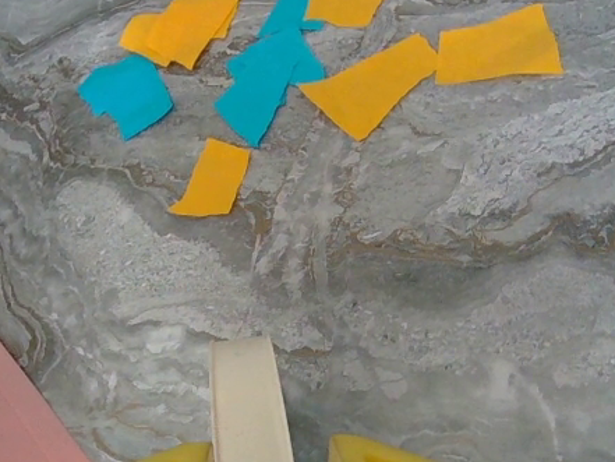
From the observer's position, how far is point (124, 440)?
0.890 ft

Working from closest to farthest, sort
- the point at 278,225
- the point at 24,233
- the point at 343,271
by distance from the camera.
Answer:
the point at 343,271 < the point at 278,225 < the point at 24,233

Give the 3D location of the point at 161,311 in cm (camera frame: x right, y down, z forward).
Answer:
(-8.3, 4.6, 30.0)

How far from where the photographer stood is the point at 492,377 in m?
0.236

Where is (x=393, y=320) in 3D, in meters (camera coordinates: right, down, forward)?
(0.041, 0.042, 0.260)

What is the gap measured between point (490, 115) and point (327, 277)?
12.1 centimetres

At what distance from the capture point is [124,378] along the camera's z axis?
28.8 centimetres

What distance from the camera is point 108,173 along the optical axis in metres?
0.362

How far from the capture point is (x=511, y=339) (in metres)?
0.241

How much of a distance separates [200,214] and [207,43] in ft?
0.456

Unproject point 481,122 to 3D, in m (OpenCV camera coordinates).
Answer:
(0.091, -0.057, 0.295)

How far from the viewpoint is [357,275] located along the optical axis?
10.86 inches

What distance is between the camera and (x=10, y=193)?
384 millimetres

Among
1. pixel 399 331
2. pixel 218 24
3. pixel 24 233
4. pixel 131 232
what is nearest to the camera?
pixel 399 331

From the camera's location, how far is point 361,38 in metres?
0.348

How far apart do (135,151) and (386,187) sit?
0.576 feet

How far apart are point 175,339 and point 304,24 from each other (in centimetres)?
22.2

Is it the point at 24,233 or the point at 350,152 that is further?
the point at 24,233

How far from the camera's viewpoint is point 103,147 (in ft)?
1.233

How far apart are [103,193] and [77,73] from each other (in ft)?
0.423

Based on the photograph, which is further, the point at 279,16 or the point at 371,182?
the point at 279,16

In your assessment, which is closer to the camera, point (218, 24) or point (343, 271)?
point (343, 271)

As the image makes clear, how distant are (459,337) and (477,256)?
40 mm
